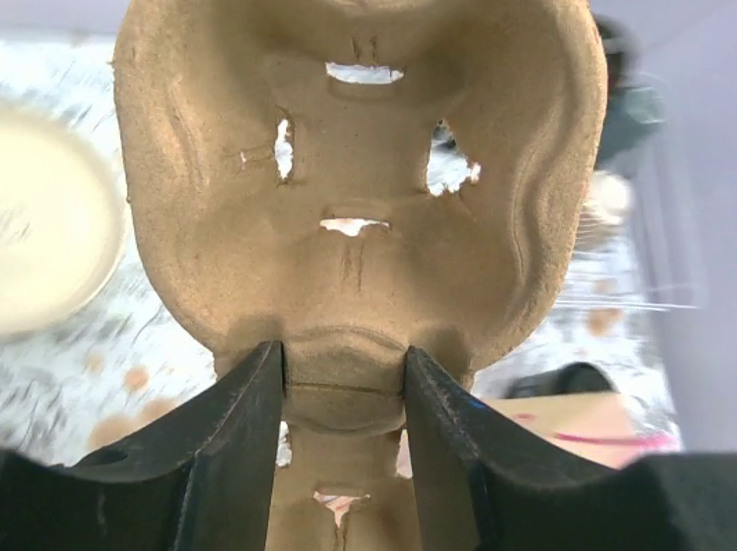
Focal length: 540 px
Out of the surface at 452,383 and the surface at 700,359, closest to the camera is the surface at 452,383.
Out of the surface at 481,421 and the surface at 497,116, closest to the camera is the surface at 481,421.
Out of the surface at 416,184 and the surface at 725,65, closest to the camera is the surface at 416,184.
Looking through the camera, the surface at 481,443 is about 0.079m away.
